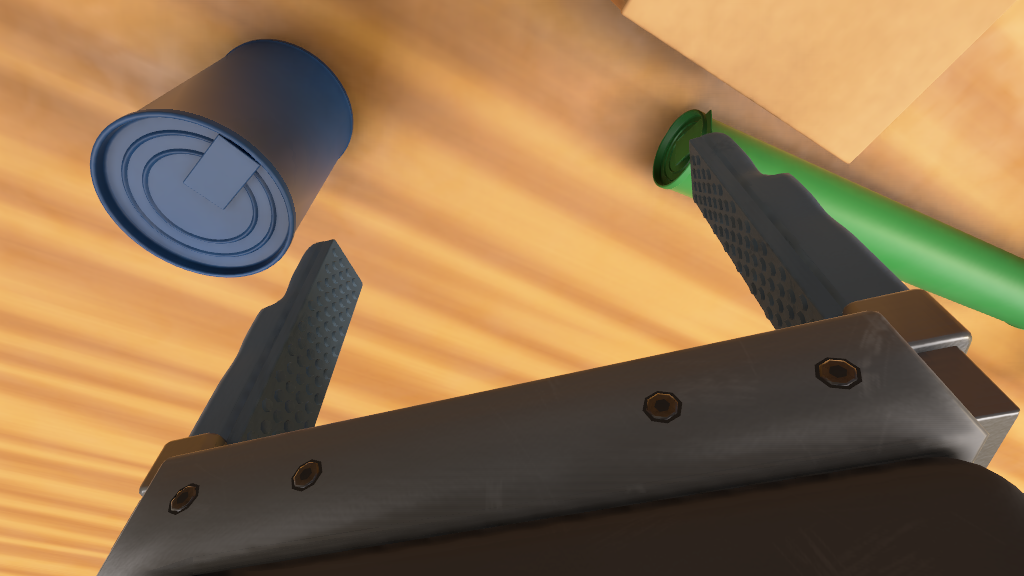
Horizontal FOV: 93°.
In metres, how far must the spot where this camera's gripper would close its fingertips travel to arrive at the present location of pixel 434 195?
0.12

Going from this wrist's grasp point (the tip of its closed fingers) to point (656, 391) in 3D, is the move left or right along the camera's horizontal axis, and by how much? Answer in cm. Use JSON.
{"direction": "right", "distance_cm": 1.9}

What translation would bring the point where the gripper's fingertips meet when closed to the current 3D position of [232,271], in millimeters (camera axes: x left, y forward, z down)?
(103, 28, 16)

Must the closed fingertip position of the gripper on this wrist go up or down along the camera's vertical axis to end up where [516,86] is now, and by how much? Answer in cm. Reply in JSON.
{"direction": "up", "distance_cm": 7.2}

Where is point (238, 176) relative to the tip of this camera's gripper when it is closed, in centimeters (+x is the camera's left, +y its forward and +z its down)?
(8.7, 0.4, -1.4)

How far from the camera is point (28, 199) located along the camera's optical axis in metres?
0.26

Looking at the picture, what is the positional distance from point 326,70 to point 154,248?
10.3cm

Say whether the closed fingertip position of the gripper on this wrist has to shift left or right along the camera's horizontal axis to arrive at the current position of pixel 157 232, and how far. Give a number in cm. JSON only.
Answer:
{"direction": "left", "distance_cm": 12.5}

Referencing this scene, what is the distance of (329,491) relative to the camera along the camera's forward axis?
0.07m

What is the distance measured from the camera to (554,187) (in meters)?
0.26

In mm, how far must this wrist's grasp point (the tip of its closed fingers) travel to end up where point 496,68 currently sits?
104

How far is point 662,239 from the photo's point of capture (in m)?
0.28

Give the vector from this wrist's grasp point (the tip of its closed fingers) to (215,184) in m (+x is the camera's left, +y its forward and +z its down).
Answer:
(0.096, 0.006, -0.012)

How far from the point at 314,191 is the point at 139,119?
57 millimetres

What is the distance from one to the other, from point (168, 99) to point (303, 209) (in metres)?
0.05

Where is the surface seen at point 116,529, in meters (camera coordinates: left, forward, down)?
(0.398, 0.491, 0.243)

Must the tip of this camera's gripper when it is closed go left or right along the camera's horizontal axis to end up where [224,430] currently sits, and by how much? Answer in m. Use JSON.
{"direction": "left", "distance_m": 0.059}

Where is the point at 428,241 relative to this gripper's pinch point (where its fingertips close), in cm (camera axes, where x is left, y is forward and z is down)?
(4.7, 12.7, -0.5)

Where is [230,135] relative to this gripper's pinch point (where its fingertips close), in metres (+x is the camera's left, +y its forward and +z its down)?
(0.084, -0.006, -0.024)

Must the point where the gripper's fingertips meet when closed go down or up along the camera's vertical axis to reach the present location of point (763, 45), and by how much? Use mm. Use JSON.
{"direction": "up", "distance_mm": 44}
